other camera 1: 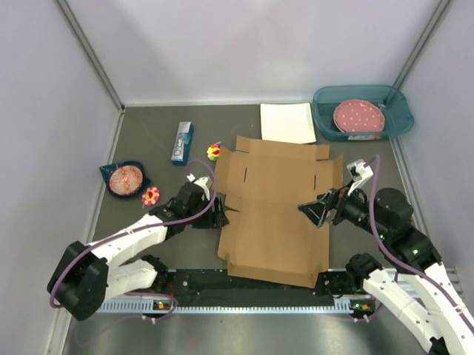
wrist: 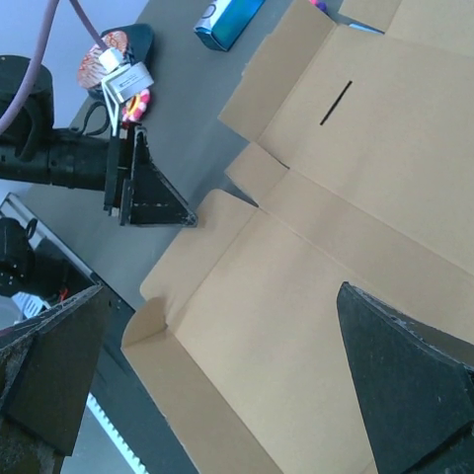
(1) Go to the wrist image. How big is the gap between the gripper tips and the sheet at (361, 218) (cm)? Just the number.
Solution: 27.8
